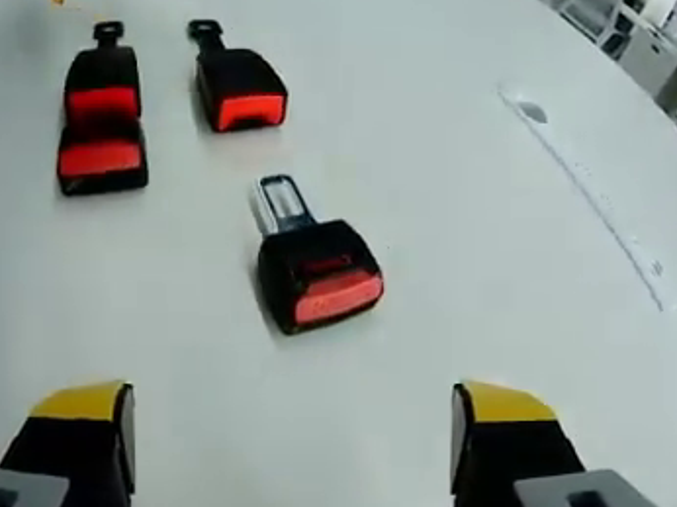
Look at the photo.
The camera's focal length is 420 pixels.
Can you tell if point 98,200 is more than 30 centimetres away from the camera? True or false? false
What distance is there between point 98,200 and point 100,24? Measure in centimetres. 21.1 centimetres
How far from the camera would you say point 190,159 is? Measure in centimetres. 23.5 centimetres
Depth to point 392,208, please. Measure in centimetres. 26.0 centimetres
